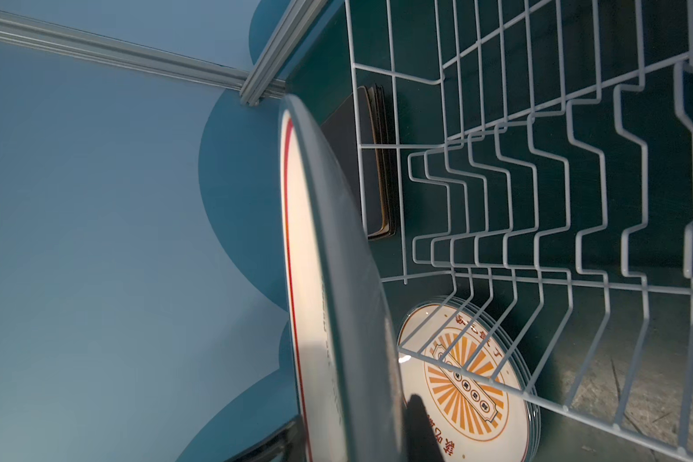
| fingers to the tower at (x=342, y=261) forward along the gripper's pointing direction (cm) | not visible |
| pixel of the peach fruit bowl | no peach fruit bowl in view |
